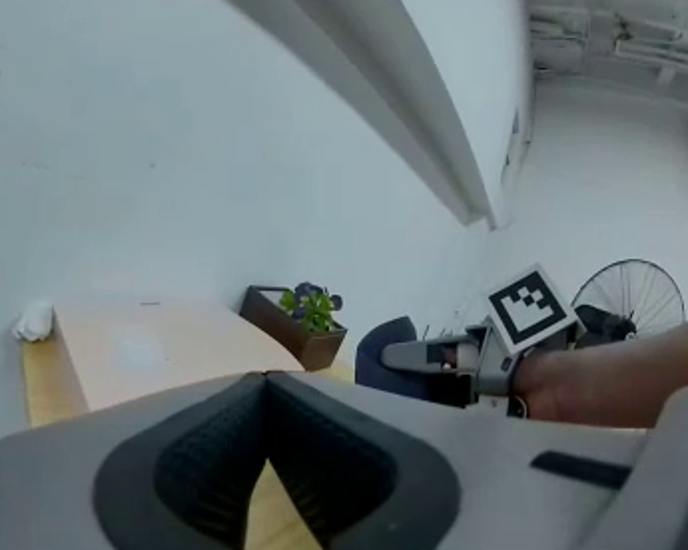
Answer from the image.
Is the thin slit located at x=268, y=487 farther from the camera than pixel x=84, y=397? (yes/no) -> yes
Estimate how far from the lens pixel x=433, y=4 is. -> Approximately 53.8cm.
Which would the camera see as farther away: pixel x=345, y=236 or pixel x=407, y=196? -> Pixel x=407, y=196 is farther.
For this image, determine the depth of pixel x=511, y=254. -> Maybe 269.0cm.
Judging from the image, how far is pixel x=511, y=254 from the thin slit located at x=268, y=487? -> That's roughly 288.4cm.
